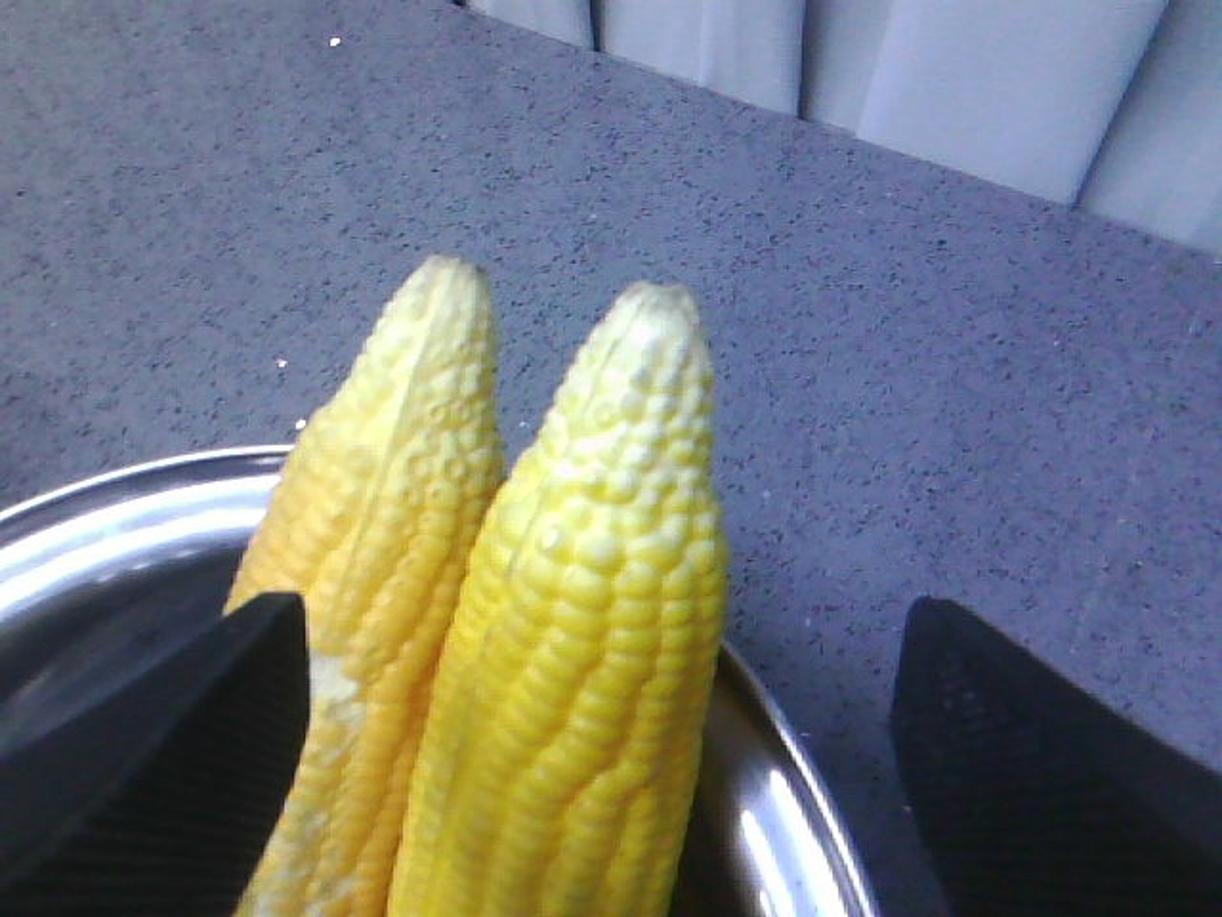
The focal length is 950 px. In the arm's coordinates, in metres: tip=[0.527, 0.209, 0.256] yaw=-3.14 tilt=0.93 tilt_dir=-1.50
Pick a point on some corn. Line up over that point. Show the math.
Corn: pixel (548, 801)
Spot straight below the gripper: (623, 715)
Gap right in the picture ≈ -0.012 m
Gap up in the picture ≈ -0.009 m
Picture right, in the arm's axes = (cos(yaw), sin(yaw)) = (cos(-3.14), sin(-3.14)) = (-1.000, -0.002)
Picture up, in the arm's axes = (-sin(yaw), cos(yaw)) = (0.002, -1.000)
Move = gap right × picture right + gap up × picture up = -0.012 × (-1.000, -0.002) + (-0.009) × (0.002, -1.000) = (0.012, 0.009) m
Target = tip + move = (0.527, 0.209) + (0.012, 0.009) = (0.539, 0.218) m
Distance to move = √(0.012² + 0.009²) = 0.015 m
Lined up already (within 0.02 m)? 0.015 < 0.02, so yes
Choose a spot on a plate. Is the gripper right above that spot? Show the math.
Plate: pixel (111, 539)
Spot straight below the gripper: (623, 715)
Gap right in the picture ≈ -0.122 m
Gap up in the picture ≈ 0.057 m
Picture right, in the arm's axes = (cos(yaw), sin(yaw)) = (cos(-3.14), sin(-3.14)) = (-1.000, -0.002)
Picture up, in the arm's axes = (-sin(yaw), cos(yaw)) = (0.002, -1.000)
Move = gap right × picture right + gap up × picture up = -0.122 × (-1.000, -0.002) + 0.057 × (0.002, -1.000) = (0.122, -0.057) m
Target = tip + move = (0.527, 0.209) + (0.122, -0.057) = (0.649, 0.152) m
Distance to move = √(0.122² + (-0.057)²) = 0.135 m
Lined up (within 0.02 m)? 0.135 ≥ 0.02, so no
